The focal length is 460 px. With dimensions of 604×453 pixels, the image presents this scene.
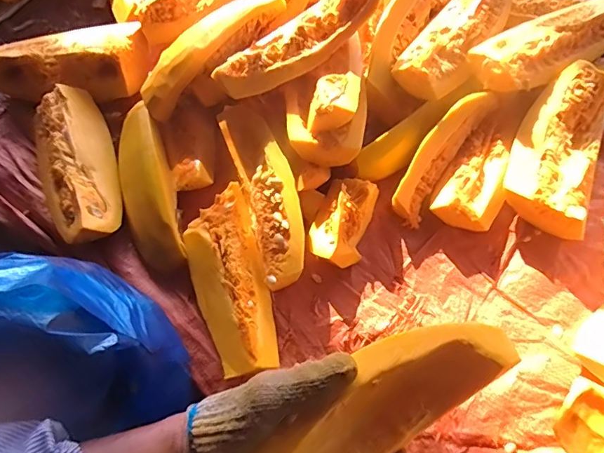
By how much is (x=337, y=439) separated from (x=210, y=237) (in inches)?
8.38

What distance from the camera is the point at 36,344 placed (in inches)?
12.58

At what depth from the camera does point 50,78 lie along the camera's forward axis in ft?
1.802

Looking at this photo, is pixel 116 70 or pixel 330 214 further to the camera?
pixel 116 70

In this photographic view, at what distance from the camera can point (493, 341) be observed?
29.6 cm

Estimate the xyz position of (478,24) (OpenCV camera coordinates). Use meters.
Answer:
(0.189, -0.217, 0.491)

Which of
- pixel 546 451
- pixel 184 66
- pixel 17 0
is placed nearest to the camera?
pixel 546 451

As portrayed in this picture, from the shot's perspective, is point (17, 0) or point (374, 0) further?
point (17, 0)

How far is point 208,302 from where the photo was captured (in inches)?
17.26

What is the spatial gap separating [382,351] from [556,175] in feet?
0.838

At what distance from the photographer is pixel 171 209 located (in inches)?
18.46

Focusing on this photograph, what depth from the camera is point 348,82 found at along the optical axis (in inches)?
17.82

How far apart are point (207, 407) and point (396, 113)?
344 millimetres

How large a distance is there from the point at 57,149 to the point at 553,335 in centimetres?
52.7

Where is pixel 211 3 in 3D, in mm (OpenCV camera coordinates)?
(-107, -263, 536)

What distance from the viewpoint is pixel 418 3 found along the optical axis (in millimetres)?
504

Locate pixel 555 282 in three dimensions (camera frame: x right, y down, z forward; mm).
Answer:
(239, 52, 442)

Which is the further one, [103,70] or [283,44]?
[103,70]

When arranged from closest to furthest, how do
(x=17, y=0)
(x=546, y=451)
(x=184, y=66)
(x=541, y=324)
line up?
(x=546, y=451), (x=541, y=324), (x=184, y=66), (x=17, y=0)

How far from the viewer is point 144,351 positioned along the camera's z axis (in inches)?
14.05

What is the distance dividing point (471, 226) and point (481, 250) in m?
0.029

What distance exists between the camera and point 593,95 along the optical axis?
464mm

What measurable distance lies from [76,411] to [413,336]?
0.793 feet
